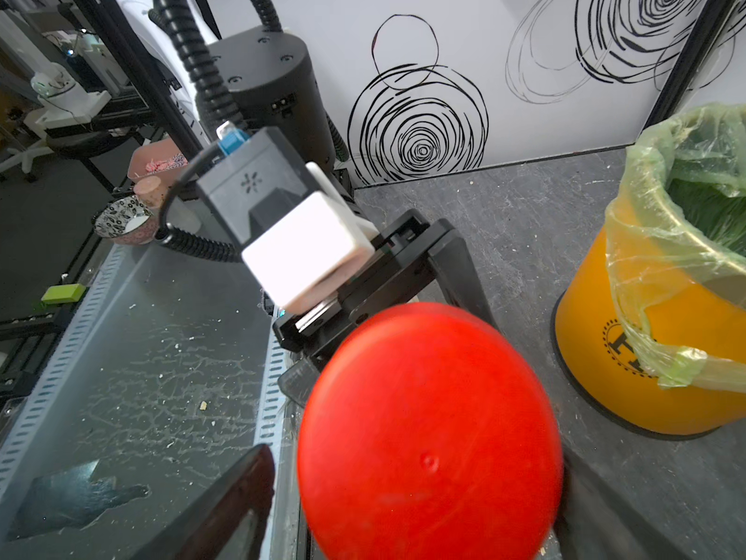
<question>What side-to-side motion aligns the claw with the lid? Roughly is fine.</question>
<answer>Right by 4 mm.</answer>
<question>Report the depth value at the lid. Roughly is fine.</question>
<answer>Approximately 70 mm.</answer>
